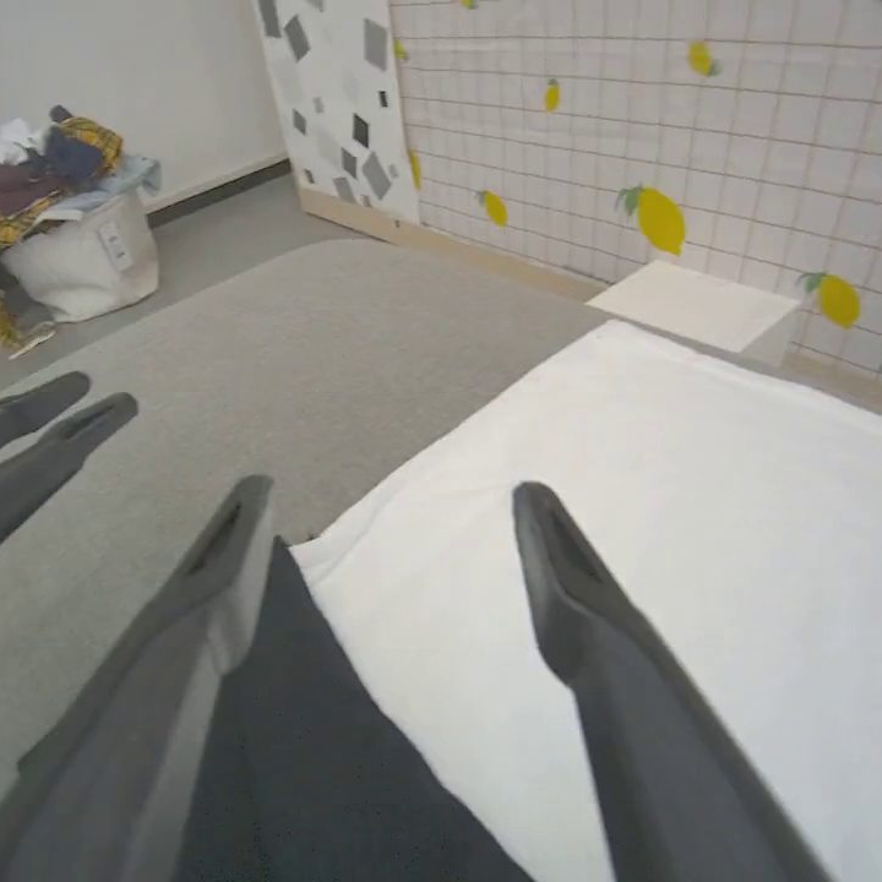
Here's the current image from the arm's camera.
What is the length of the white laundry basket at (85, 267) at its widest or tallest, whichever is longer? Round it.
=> 12 inches
